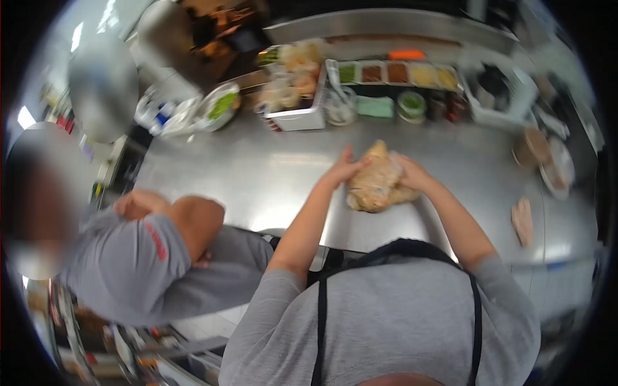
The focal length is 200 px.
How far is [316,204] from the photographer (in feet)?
1.204

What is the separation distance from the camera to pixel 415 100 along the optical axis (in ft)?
1.613

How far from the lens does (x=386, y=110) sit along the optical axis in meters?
0.568

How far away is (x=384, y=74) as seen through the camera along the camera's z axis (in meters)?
0.526

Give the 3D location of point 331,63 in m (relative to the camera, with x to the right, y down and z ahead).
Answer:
(0.071, -0.416, 0.519)

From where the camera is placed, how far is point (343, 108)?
582mm

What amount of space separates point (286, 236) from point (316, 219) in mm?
63

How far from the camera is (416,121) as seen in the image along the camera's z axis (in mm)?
533

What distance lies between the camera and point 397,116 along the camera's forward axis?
21.94 inches

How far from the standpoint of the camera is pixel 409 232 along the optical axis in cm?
45.1

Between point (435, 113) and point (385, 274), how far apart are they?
1.732 ft

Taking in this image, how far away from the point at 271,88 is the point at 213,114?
48.3 centimetres

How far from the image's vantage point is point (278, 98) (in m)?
0.536

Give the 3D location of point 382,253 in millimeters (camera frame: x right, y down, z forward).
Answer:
(141, 111, 348)

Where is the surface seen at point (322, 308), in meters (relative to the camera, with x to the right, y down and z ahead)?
(0.015, 0.123, 0.191)
